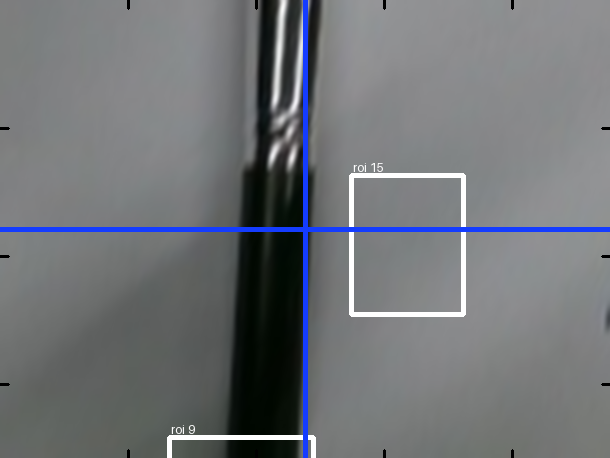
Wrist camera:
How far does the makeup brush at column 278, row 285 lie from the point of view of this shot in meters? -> 0.138
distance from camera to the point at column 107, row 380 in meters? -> 0.138
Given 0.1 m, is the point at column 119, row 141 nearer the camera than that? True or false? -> false
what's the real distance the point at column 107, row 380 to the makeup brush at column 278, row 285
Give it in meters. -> 0.033
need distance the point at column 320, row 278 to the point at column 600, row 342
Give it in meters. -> 0.049
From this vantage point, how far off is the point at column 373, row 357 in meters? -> 0.145
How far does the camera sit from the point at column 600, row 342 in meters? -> 0.152
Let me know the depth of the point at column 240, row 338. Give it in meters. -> 0.138
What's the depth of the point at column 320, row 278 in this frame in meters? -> 0.144
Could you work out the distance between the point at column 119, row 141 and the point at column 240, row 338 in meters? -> 0.039
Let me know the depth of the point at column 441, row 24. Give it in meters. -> 0.147
